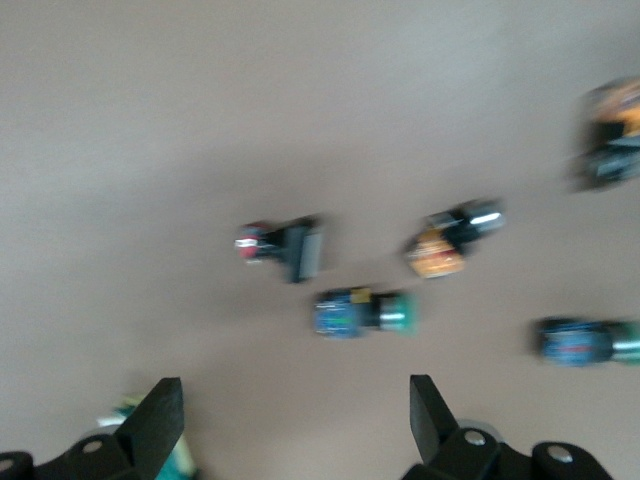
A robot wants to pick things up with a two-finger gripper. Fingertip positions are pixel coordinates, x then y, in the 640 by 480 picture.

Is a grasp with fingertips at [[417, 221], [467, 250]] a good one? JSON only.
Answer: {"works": true}

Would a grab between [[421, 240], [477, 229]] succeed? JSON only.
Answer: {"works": false, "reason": "too_narrow"}

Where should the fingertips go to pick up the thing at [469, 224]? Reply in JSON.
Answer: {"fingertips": [[426, 209], [475, 250]]}

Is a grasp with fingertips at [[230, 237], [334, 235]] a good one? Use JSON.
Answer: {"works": true}

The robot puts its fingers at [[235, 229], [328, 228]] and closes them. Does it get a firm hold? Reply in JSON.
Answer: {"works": true}

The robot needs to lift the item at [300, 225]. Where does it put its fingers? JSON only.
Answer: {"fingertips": [[275, 279], [294, 200]]}

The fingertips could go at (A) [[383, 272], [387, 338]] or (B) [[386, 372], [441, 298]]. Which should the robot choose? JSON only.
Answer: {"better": "A", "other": "misses"}

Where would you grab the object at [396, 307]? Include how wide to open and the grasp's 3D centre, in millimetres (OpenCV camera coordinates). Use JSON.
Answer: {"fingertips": [[361, 277], [366, 334]], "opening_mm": 55, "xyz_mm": [36, 57, 340]}

